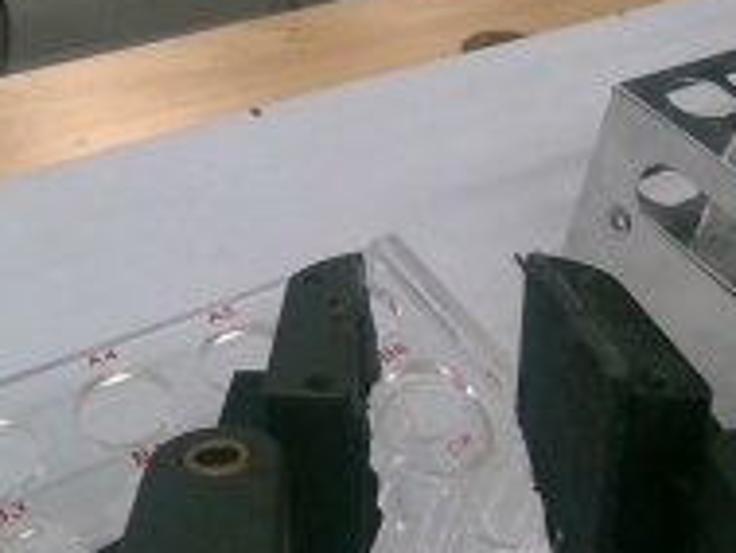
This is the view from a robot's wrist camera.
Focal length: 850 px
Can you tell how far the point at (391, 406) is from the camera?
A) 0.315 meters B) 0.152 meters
B
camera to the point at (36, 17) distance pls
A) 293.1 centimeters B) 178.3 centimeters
B
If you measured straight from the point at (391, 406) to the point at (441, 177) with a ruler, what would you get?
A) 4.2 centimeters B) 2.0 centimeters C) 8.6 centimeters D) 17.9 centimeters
D
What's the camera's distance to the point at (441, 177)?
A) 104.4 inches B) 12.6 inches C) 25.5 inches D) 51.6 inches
B
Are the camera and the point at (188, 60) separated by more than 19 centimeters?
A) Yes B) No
A
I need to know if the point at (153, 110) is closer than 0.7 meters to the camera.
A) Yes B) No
A
